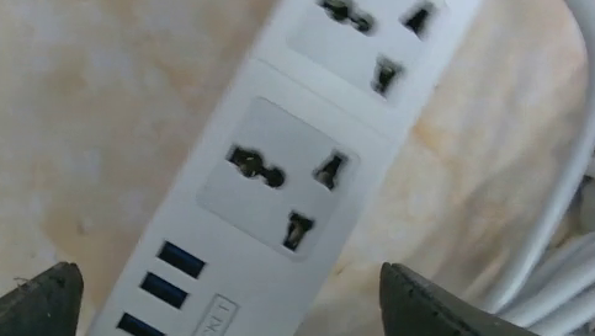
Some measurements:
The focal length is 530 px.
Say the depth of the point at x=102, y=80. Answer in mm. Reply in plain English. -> The point at x=102, y=80 appears at a camera distance of 159 mm.
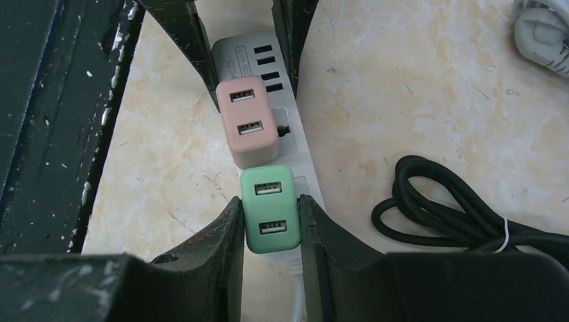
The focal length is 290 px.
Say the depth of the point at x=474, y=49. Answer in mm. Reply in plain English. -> The point at x=474, y=49 appears at a camera distance of 235 mm.
